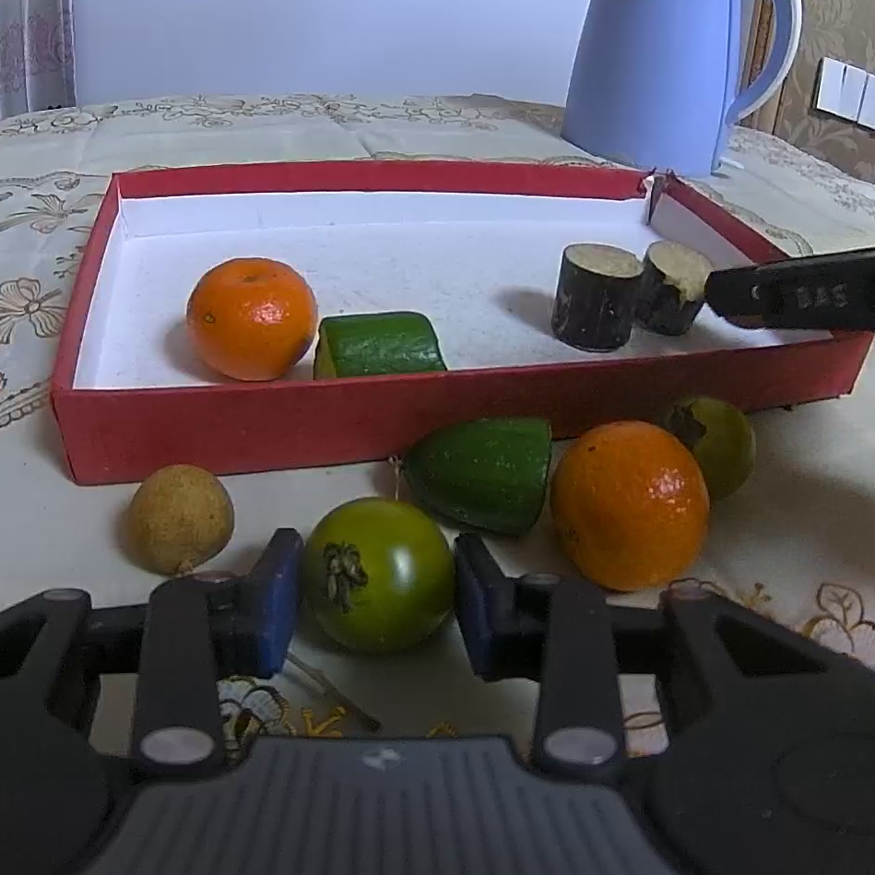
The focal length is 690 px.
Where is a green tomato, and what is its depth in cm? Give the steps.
Position in the image: (380, 573)
Opposite edges: (378, 497), (378, 655)
Apparent size = 655 - 497 = 158 px
Actual size: about 3.4 cm
Distance = focal length * actual size / apparent size = 690 * 3.4 / 158 = 14.8 cm
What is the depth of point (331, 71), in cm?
114.7
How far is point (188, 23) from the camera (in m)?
1.114
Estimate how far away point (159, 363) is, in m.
0.237
